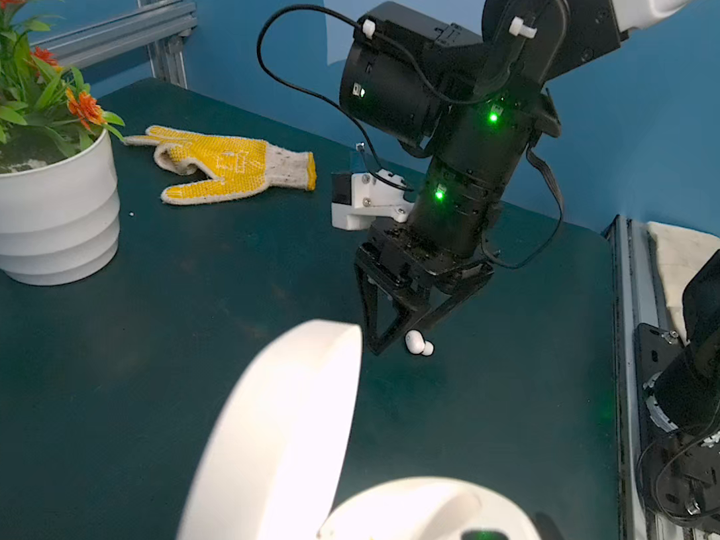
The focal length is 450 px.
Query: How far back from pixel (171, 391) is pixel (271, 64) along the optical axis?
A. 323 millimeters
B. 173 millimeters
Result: A.
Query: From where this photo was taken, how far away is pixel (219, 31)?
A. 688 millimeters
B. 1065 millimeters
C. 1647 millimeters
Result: A.
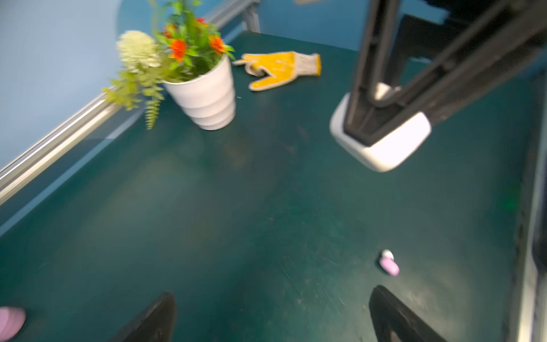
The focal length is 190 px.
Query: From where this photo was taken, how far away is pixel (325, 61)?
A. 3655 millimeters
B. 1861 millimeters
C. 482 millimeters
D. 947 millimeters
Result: C.
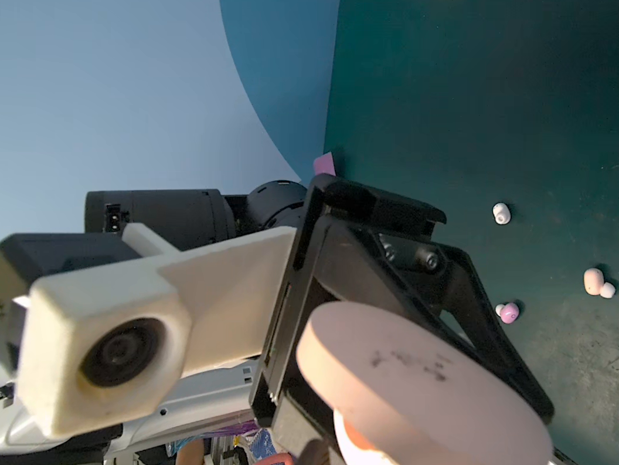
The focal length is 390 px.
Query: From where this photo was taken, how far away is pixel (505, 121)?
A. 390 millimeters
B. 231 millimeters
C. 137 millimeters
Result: A.
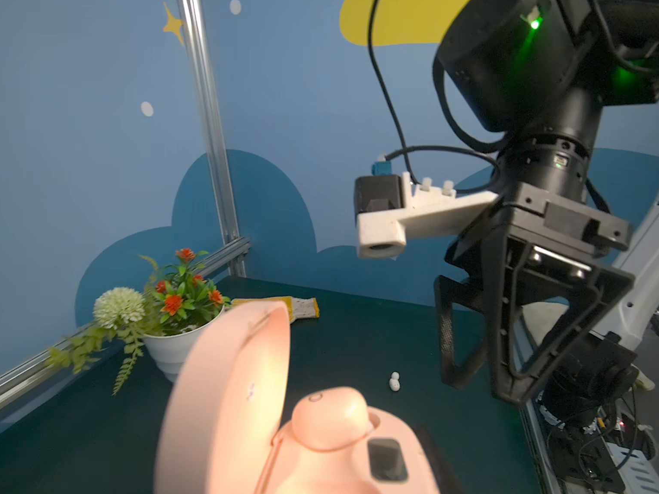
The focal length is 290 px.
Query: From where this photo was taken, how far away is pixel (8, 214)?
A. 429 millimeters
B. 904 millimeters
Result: A.
